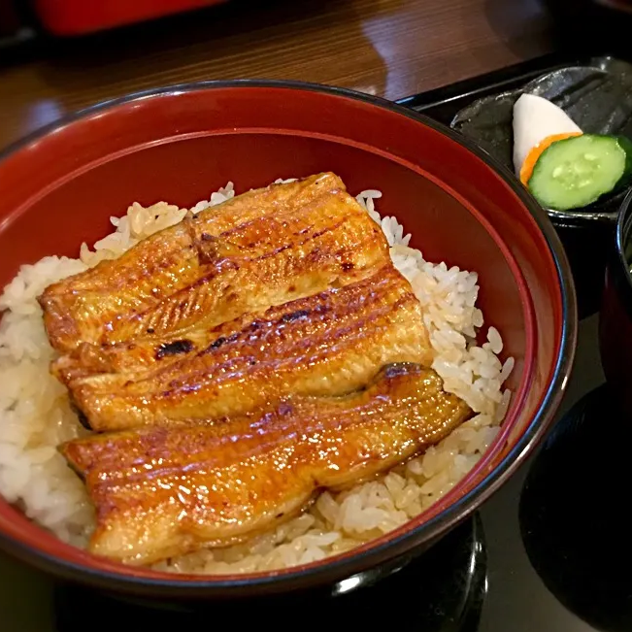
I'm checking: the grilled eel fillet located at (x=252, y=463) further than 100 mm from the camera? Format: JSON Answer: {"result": true}
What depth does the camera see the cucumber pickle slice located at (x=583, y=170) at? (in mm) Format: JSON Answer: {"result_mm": 348}
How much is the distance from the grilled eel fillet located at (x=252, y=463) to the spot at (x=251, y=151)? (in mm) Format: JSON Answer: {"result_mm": 106}
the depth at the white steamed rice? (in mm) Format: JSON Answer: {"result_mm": 256}
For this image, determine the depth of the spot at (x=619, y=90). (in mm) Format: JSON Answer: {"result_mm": 385}
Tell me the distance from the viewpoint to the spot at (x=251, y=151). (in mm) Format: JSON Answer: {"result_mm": 308}
